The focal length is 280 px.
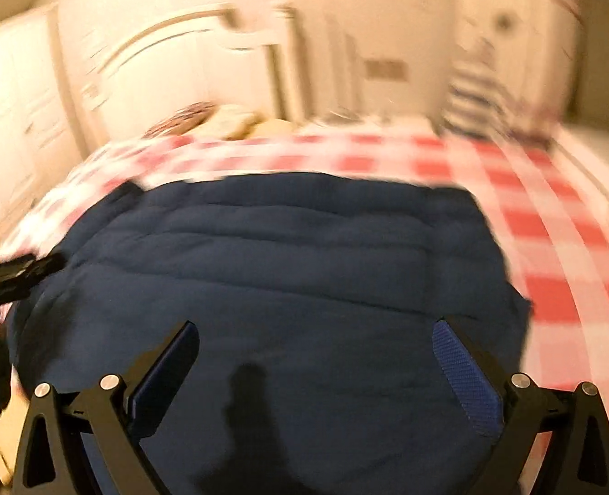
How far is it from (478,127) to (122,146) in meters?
0.99

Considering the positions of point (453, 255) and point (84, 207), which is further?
point (84, 207)

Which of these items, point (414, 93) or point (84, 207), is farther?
point (414, 93)

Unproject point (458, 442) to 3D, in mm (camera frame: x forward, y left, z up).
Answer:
(98, -74, -97)

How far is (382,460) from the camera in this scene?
100mm

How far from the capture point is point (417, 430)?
108 millimetres

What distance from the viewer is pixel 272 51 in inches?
37.42

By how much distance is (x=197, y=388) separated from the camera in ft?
0.46

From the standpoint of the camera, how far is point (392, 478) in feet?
0.30

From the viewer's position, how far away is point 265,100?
110.4cm

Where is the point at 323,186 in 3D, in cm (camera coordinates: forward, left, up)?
(25.2, -1.7, 5.5)

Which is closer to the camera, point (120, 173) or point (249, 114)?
point (120, 173)

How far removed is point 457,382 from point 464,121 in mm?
859

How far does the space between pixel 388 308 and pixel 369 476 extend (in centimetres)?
10.1

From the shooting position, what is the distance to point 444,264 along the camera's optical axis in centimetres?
18.5

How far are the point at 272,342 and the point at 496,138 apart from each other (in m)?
0.84

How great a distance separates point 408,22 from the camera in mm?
750

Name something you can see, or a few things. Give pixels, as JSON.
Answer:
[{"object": "jacket", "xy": [293, 271]}]
